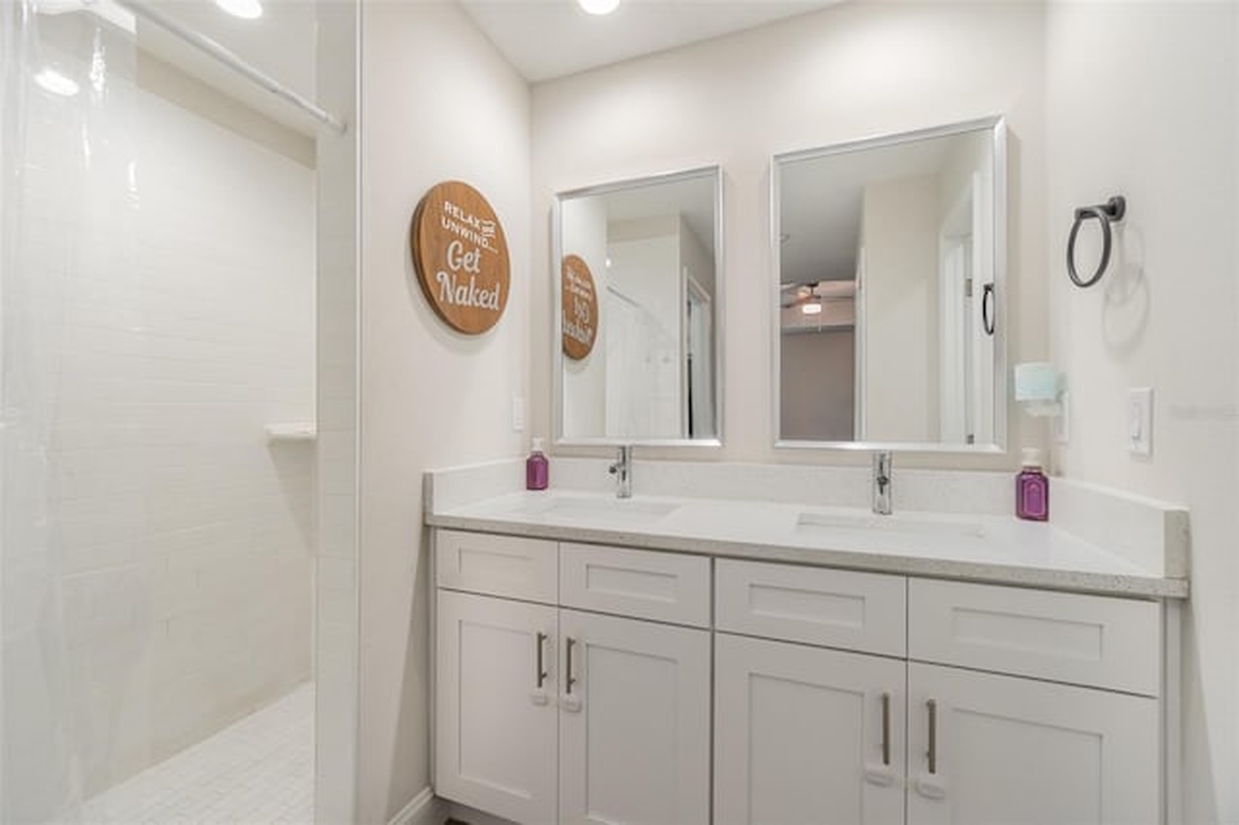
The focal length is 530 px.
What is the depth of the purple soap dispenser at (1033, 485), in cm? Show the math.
Edges: (1032, 448), (1031, 521)
True span: about 19.4 cm
Span in the image = sqrt((1032 - 1031)^2 + (521 - 448)^2) = 73 px
Depth = focal length * true span / span in the image = 530 * 19.4 / 73 = 140.8 cm
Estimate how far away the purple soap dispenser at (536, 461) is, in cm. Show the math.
Edges: (537, 437), (537, 491)
True span: about 19.5 cm
Span in the image = 491 - 437 = 54 px
Depth = focal length * true span / span in the image = 530 * 19.5 / 54 = 191.4 cm
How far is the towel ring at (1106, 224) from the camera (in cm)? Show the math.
Edges: (1112, 196), (1081, 288)
True span: about 20.3 cm
Span in the image = sqrt((1112 - 1081)^2 + (288 - 196)^2) = 97 px
Depth = focal length * true span / span in the image = 530 * 20.3 / 97 = 110.9 cm
